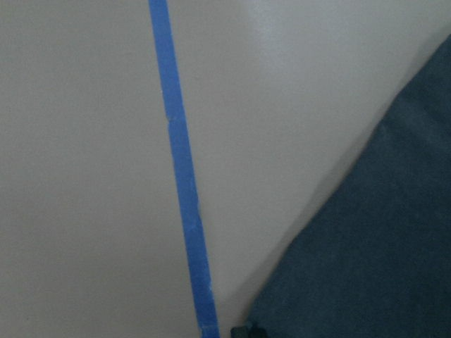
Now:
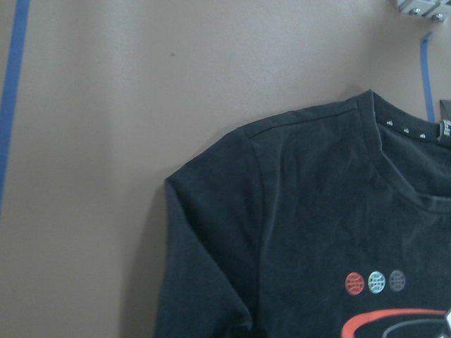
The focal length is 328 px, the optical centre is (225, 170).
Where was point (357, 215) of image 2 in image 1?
out of view
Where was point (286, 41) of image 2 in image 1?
out of view
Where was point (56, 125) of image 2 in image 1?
[228, 70]
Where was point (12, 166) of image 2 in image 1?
[192, 133]
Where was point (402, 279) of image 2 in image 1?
out of view
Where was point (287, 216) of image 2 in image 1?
out of view
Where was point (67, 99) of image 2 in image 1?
[232, 34]
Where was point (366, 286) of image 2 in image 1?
out of view
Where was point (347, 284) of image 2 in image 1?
out of view
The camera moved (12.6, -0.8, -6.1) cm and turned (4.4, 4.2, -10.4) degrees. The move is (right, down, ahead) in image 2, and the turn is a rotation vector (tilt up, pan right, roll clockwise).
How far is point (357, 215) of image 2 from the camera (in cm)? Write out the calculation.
Match in image 1: out of view, so can't triangulate
Depth by eye ~ 30.0 cm
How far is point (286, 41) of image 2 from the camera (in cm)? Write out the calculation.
Match in image 1: out of view, so can't triangulate
Depth by eye ~ 32.1 cm
